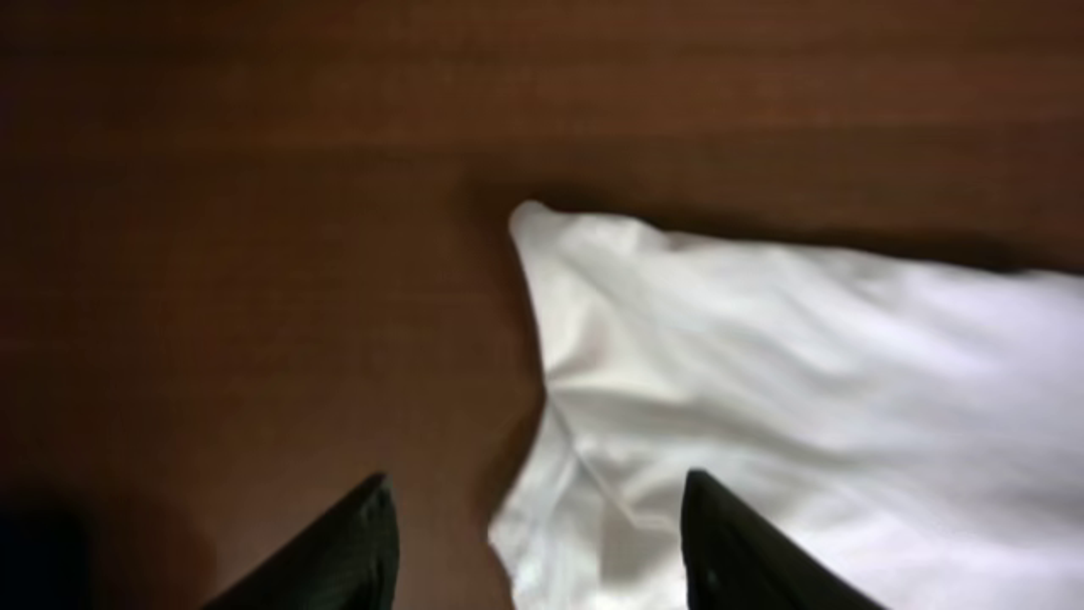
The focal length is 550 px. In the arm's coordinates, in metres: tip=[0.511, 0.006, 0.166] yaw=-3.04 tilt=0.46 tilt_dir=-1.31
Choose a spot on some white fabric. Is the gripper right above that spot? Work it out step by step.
White fabric: at (852, 378)
Going straight down, the gripper lands at: (569, 374)
Gap right in the image ≈ 0.137 m
Gap up in the image ≈ 0.001 m
Image right, in the arm's axes = (cos(yaw), sin(yaw)) = (cos(-3.04), sin(-3.04)) = (-0.995, -0.101)
Image up, in the arm's axes = (-sin(yaw), cos(yaw)) = (0.101, -0.995)
Move = gap right * image right + gap up * image up = 0.137 * (-0.995, -0.101) + 0.001 * (0.101, -0.995) = (-0.136, -0.015) m
New position = tip + move = (0.511, 0.006) + (-0.136, -0.015) = (0.375, -0.009) m
Distance to move = sqrt((-0.136)^2 + (-0.015)^2) = 0.137 m
Lined up (within 0.02 m)? 0.137 >= 0.02, so no
